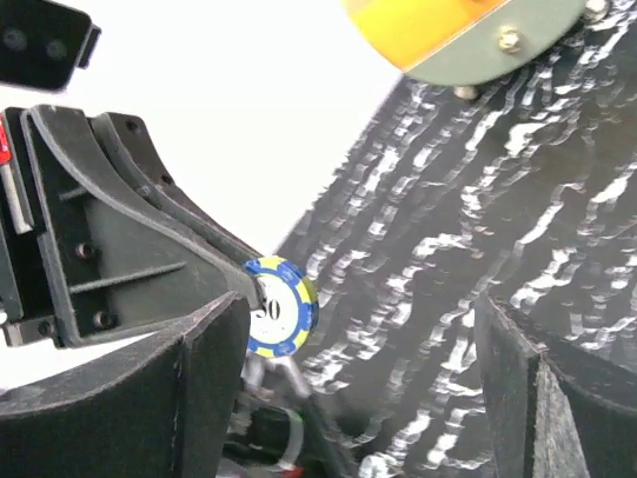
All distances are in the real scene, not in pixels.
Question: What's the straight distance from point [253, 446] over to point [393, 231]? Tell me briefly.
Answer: Looks like 27.1 centimetres.

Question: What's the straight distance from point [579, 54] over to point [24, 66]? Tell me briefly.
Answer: Estimated: 47.4 centimetres.

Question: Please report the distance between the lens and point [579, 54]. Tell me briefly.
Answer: Depth: 48.5 centimetres.

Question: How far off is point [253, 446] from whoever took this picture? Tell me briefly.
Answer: 50.6 centimetres or so.

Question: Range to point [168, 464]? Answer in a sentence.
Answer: The camera is 9.7 centimetres from point [168, 464].

